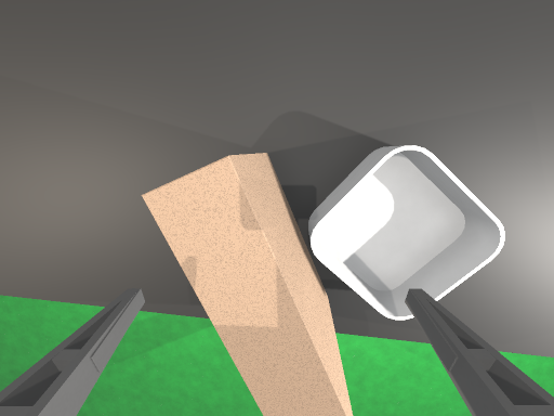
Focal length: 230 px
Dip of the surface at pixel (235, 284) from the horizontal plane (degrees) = 0
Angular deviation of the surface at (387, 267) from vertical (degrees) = 90
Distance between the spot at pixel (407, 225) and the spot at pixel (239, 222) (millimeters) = 283
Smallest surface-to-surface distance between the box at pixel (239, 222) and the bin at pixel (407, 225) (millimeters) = 12
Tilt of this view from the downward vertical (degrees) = 15
